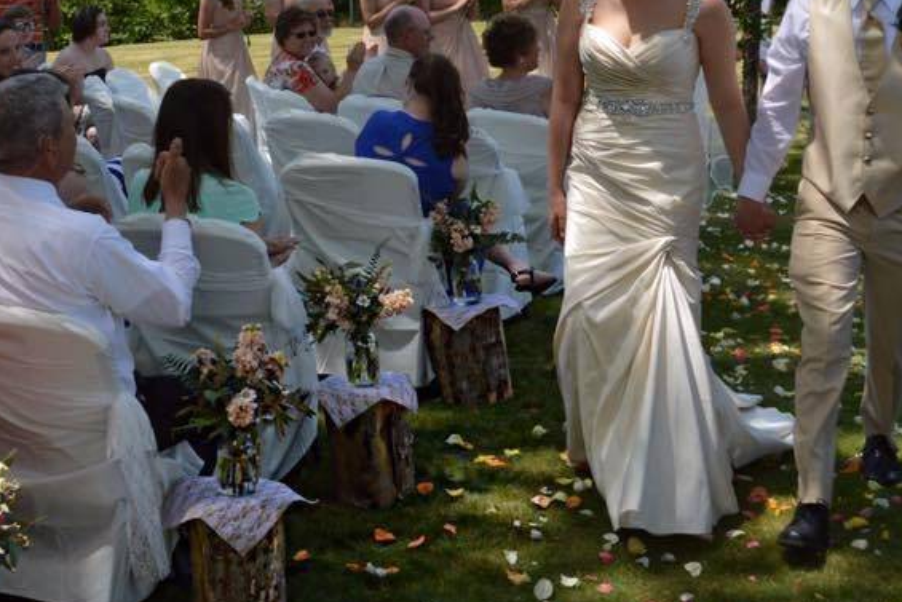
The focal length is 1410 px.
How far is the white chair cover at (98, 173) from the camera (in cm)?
621.5
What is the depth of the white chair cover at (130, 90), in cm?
966.4
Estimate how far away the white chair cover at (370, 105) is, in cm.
818.8
